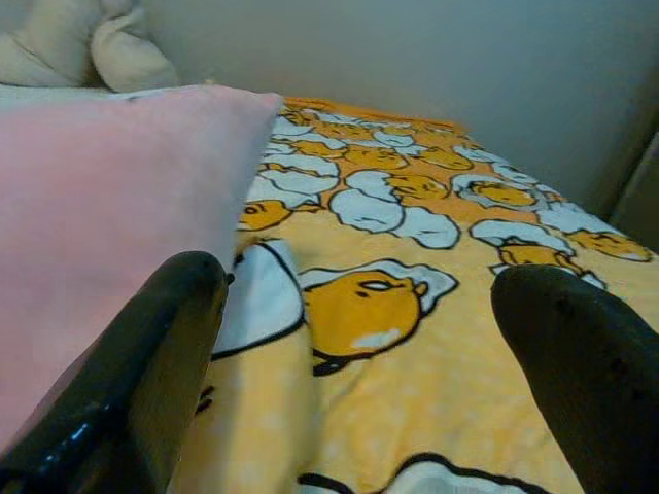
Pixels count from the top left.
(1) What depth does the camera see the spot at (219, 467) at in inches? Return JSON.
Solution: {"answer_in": 7.6}
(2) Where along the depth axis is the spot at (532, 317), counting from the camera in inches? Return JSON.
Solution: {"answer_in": 3.5}
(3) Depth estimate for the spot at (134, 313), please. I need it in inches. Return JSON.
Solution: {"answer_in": 2.8}
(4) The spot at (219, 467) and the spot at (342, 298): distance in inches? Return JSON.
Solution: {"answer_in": 8.6}
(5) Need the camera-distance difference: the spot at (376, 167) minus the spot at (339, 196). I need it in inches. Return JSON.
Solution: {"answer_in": 7.1}
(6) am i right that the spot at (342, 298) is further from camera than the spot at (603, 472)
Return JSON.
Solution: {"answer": true}
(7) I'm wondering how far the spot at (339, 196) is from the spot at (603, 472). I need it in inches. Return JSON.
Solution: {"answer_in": 23.3}
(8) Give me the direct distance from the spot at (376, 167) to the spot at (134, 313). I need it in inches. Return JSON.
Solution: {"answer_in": 30.9}
